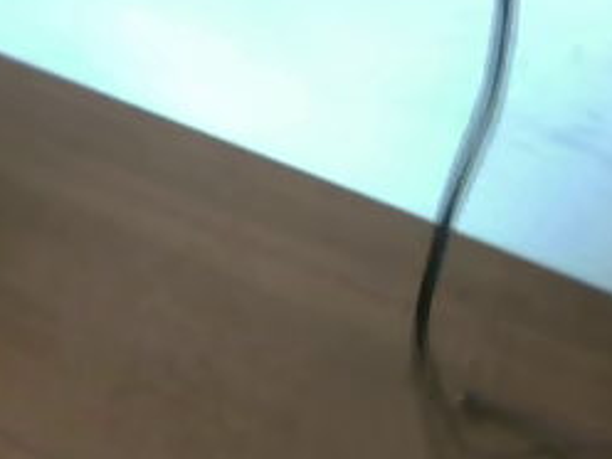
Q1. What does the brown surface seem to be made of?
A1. Wood or a wood-like material

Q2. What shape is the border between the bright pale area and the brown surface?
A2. A straight, slanted line

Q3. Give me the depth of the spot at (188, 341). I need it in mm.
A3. Estimated at 656 mm.

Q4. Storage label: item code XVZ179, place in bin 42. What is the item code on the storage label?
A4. The item code is XVZ179.

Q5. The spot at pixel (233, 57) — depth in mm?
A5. The camera is 750 mm from the spot at pixel (233, 57).

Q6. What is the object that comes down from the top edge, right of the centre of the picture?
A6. It looks like a thin, dark cable or wire.

